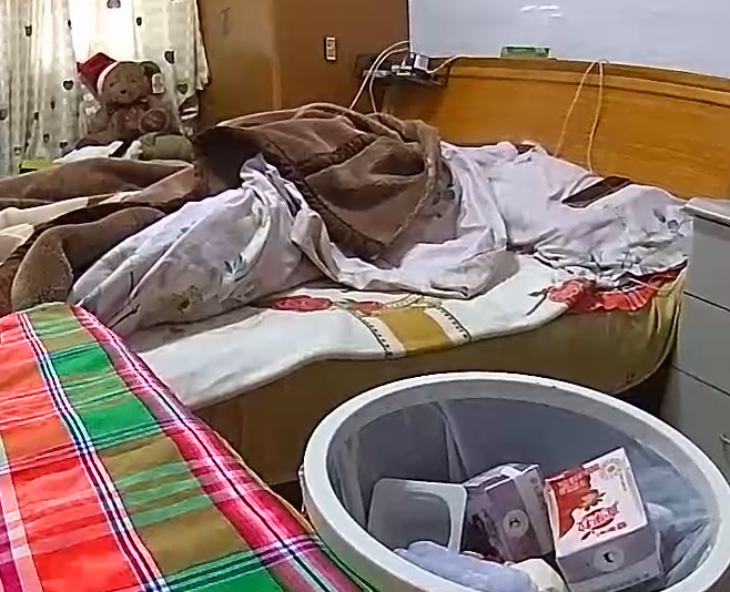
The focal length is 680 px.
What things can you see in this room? There is an unmade bed with blankets, a teddy bear, curtains, a wooden headboard, a plaid cloth, a set of drawers, and a bin with boxes in it.
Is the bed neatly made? No, the bedding is rumpled.
Estimate, in the real 3D scene, the distance from the spot at 200,197 to the purple carton at 510,513. In inches, please. Round it. around 34 inches
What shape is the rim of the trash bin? Round
